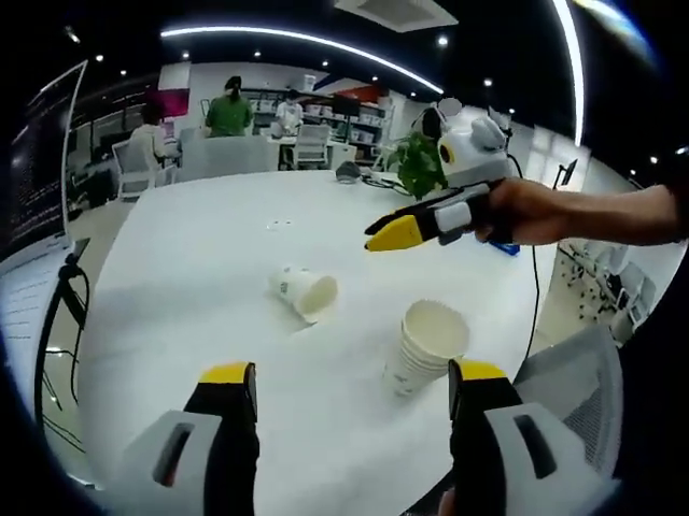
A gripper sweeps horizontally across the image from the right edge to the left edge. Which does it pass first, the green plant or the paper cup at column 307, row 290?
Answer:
the green plant
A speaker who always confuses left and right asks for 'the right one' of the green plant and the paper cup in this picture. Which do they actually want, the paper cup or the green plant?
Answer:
the paper cup
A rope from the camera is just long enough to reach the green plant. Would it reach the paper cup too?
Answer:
yes
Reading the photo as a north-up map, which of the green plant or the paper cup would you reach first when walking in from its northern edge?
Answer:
the green plant
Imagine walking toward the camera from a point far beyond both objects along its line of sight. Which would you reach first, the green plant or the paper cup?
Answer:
the green plant
